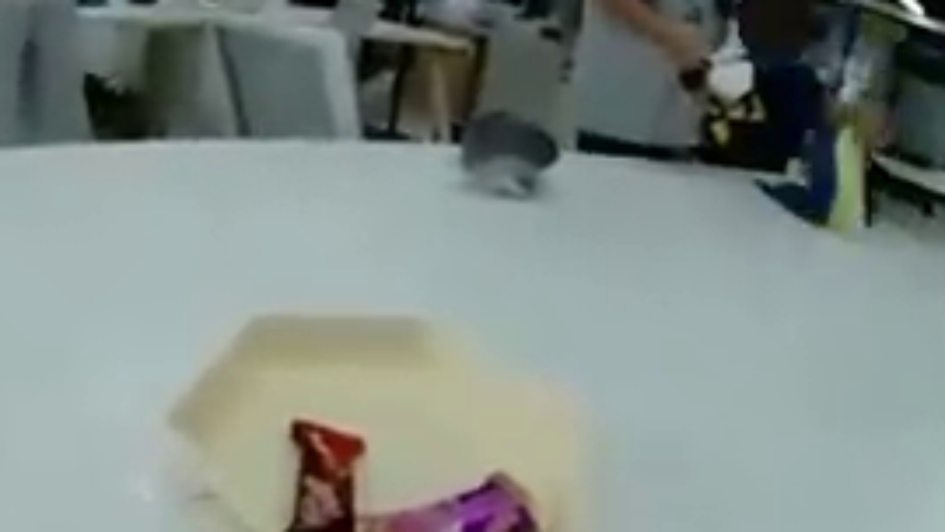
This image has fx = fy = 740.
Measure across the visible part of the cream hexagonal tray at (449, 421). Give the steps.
Real size ~ 18.7 cm
Opposite edges: (197, 456), (579, 456)
Apparent size = 579 - 197 = 382 px
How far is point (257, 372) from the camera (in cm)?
39.7
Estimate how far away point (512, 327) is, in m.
0.548
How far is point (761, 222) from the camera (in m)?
1.043
